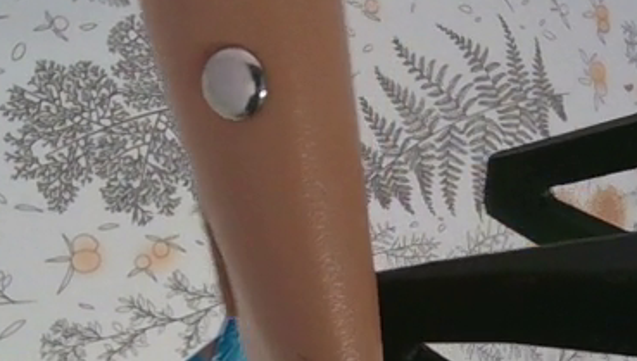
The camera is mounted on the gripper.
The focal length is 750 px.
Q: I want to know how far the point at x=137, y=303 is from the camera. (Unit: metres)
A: Approx. 0.302m
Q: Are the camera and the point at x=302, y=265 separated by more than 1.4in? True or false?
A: True
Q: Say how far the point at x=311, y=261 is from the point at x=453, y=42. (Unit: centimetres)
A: Approx. 33.8cm
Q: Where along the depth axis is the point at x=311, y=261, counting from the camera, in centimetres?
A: Approx. 7.2cm
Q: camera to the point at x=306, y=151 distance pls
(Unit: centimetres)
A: Approx. 7.0cm
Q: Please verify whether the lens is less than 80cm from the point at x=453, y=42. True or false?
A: True
